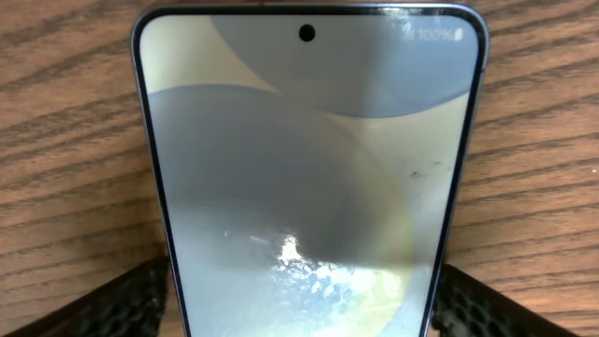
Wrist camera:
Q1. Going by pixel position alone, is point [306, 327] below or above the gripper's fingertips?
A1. below

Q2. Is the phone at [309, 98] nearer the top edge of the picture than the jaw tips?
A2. yes

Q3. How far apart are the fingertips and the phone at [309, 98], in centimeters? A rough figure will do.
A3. 6 cm

